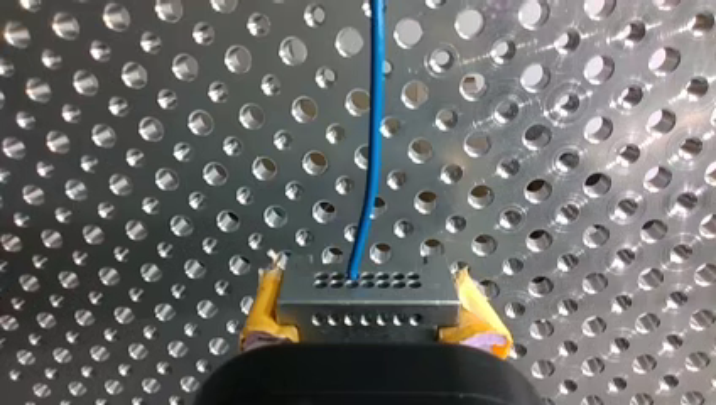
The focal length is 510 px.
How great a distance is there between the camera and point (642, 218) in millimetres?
186

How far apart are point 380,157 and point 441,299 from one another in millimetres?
85

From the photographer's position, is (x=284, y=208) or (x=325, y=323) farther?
(x=284, y=208)

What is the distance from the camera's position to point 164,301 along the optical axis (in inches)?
8.88

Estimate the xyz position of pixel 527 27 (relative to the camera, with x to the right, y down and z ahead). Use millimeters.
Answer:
(54, -61, 165)

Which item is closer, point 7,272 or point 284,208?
point 284,208

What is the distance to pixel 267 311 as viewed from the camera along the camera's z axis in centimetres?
12.1

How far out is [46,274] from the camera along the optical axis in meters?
0.227

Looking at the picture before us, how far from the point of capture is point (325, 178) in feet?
0.636

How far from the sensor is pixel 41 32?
184 mm

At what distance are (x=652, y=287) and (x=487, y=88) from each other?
10.2cm

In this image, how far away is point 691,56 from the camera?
0.163m

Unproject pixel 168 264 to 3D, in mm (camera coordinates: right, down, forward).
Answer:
(-82, 20, 217)

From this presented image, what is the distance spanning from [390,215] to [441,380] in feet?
0.402

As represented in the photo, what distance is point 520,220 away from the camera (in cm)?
19.1

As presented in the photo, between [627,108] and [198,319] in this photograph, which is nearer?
[627,108]

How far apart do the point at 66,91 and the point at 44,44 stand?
18 millimetres
